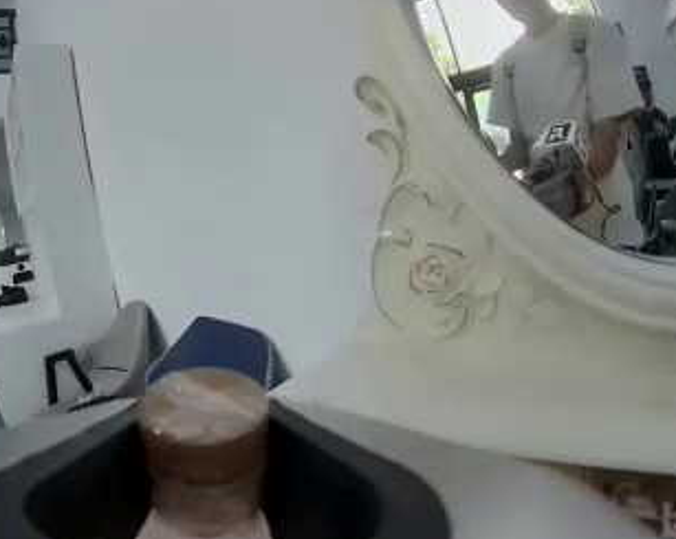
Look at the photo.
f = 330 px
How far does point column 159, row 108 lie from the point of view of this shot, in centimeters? 62.4 cm
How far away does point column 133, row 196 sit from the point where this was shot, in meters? 0.813 m
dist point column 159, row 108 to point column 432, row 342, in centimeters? 70.9 cm
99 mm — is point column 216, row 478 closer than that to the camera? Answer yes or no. yes
